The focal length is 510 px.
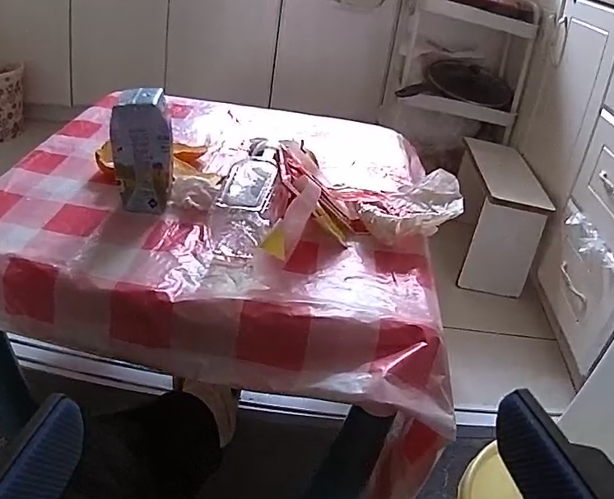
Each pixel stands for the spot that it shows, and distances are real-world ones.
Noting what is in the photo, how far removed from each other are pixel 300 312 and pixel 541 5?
1306mm

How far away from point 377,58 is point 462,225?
1.954 feet

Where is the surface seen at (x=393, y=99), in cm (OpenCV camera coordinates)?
(26.8, -46.4, 150.4)

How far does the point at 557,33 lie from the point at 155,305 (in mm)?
1242

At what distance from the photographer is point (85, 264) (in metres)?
0.420

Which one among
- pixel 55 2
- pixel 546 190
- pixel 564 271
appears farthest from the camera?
pixel 55 2

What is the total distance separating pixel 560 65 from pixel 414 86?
0.411 meters

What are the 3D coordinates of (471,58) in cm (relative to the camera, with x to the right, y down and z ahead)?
(52.9, -61.3, 148.1)

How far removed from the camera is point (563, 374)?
99.9 cm

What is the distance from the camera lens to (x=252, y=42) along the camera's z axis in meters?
1.547

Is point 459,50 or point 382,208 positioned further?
point 459,50

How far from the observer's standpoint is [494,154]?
1.309 metres

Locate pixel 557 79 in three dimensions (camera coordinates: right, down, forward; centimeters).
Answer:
(64.9, -43.9, 114.0)

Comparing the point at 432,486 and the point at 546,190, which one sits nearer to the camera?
the point at 432,486

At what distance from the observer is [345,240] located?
51.0 centimetres

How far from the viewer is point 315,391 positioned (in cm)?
37.9

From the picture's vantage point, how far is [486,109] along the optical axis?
4.535 feet

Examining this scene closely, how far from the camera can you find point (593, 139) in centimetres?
94.9

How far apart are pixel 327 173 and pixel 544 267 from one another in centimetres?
74.2

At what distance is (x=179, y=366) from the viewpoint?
40.6 cm

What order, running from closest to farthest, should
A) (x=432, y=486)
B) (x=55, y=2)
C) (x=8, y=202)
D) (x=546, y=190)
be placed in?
1. (x=8, y=202)
2. (x=432, y=486)
3. (x=546, y=190)
4. (x=55, y=2)

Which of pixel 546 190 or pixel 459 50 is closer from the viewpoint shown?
pixel 546 190

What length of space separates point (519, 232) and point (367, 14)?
2.751ft
